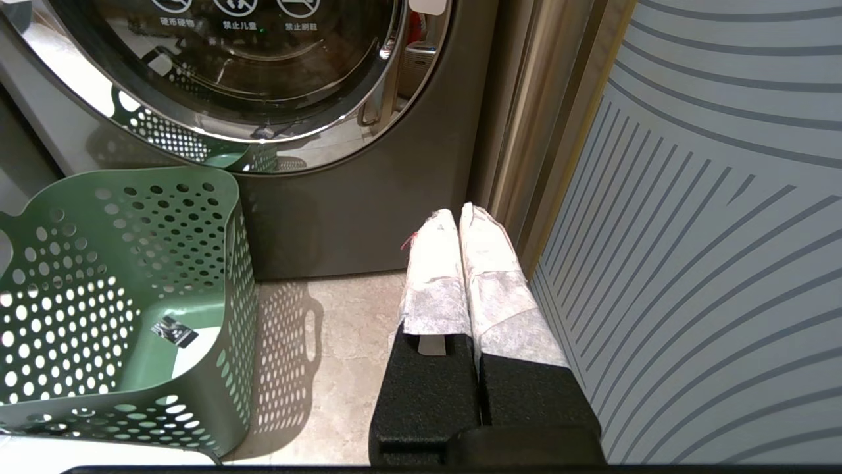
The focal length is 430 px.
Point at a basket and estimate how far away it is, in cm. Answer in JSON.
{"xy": [164, 218], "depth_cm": 70.8}
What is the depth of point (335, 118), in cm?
62.3
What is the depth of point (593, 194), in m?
0.302
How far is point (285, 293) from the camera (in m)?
0.871
